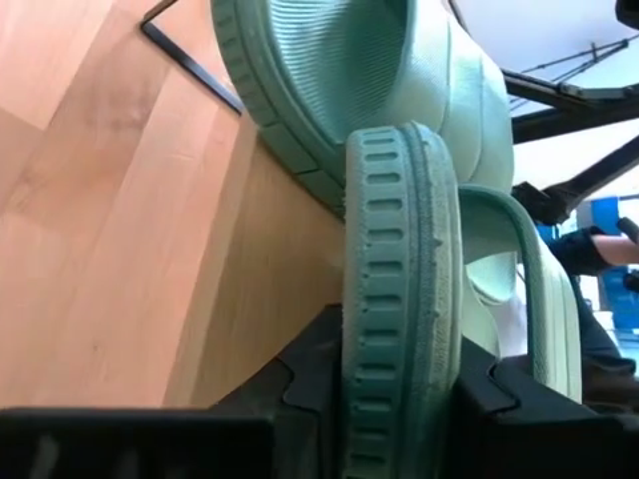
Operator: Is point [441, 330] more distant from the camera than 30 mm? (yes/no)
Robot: Yes
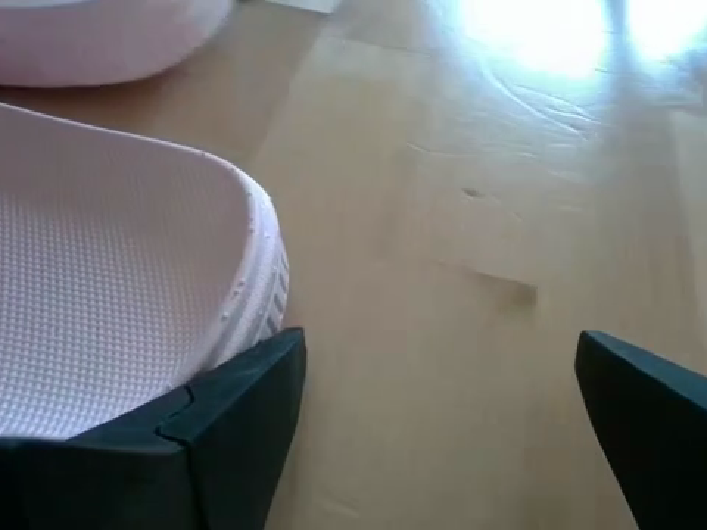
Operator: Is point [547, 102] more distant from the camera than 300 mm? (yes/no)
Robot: No
